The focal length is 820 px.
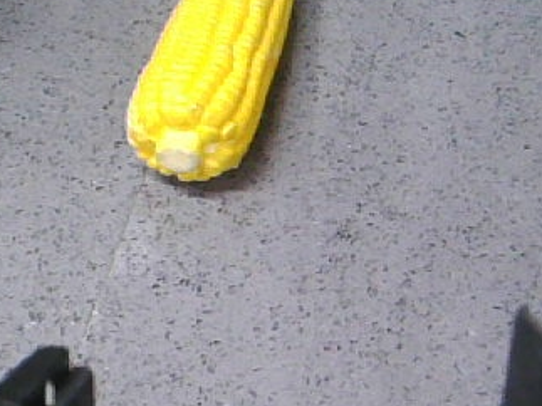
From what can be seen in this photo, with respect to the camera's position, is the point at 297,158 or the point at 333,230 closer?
the point at 333,230

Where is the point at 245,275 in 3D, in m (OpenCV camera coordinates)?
(-0.009, 0.027, 0.311)

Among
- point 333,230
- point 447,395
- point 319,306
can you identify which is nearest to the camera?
point 447,395

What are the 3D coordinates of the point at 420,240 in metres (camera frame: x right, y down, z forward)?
(0.058, 0.015, 0.322)

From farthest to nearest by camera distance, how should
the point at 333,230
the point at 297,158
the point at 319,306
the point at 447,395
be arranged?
the point at 297,158, the point at 333,230, the point at 319,306, the point at 447,395

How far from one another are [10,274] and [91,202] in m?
0.04

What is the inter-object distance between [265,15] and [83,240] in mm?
119

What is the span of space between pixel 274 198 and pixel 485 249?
85mm

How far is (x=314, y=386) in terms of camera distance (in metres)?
0.28

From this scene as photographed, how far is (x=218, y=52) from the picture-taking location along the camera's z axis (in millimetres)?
319

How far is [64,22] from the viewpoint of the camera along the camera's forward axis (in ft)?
1.31

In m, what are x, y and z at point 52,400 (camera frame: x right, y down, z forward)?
(-0.026, 0.023, 0.100)

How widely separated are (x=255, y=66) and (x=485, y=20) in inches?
5.55

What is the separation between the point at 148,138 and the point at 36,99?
0.08 meters

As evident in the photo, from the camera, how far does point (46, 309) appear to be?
30.1 cm

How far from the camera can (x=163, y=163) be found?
315 mm

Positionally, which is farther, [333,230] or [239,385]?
[333,230]

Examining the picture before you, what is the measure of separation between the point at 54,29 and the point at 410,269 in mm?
206

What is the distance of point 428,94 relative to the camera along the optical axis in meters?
0.37

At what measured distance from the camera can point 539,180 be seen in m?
0.34

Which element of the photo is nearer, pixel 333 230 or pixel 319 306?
pixel 319 306

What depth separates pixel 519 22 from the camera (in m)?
0.41

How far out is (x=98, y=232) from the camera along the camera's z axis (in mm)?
323
